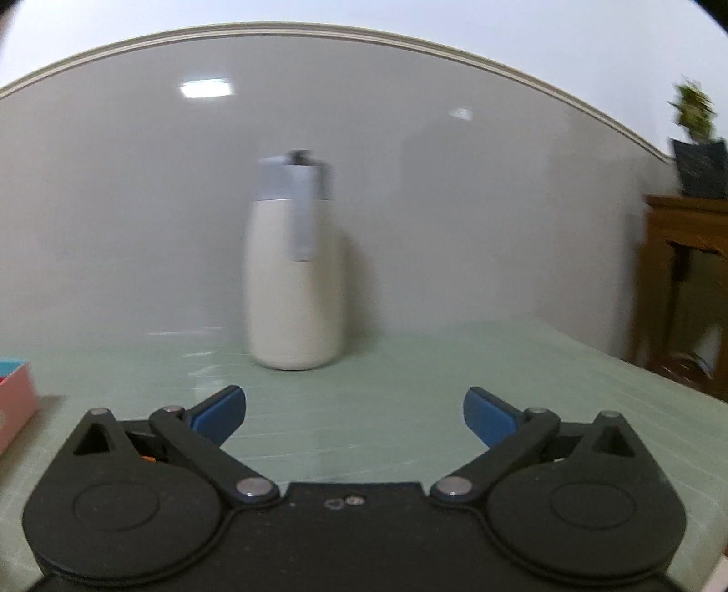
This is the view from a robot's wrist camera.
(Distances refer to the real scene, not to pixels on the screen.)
**Question:** What is the distance between the point at (x=380, y=74) and the point at (x=327, y=466), measured point to point?
**Answer:** About 581mm

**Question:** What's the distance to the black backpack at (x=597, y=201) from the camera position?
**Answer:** Can't see any black backpack

